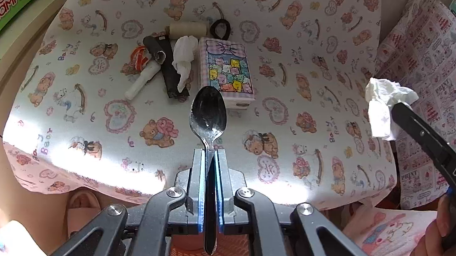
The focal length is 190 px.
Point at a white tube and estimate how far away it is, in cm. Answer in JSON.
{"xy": [142, 82], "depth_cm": 18.9}
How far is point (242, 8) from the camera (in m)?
0.24
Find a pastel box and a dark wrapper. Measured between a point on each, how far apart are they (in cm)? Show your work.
Pastel box: pixel (227, 71), depth ≈ 18.7 cm
Dark wrapper: pixel (174, 74), depth ≈ 20.0 cm
Offset in the image plane ≈ 5.5 cm
Depth offset = 20.0 - 18.7 = 1.3 cm
Distance = √(offset in the image plane² + depth offset²) = √(5.5² + 1.3²) = 5.7 cm
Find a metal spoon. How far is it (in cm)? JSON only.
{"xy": [208, 114], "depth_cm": 13.1}
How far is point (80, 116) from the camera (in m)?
0.16
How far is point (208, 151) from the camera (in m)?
0.12
